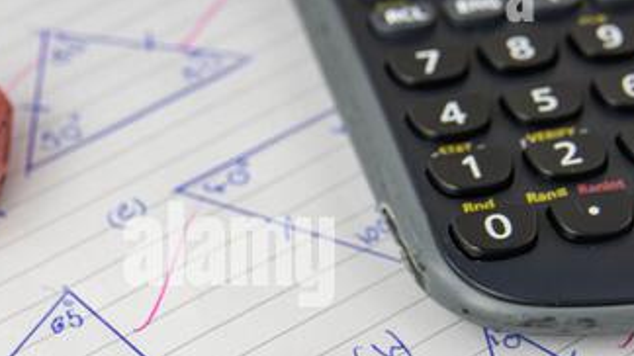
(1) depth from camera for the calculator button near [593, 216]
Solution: 26.2cm or so.
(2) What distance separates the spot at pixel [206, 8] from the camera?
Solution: 31.6cm, roughly.
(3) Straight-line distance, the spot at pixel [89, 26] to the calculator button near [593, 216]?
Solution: Best guess: 9.8cm.
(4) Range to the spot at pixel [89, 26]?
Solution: Looks like 31.3cm.
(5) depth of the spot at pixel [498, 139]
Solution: It's 27.4cm away.
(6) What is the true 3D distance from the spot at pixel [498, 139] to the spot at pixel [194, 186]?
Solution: Around 4.8cm.
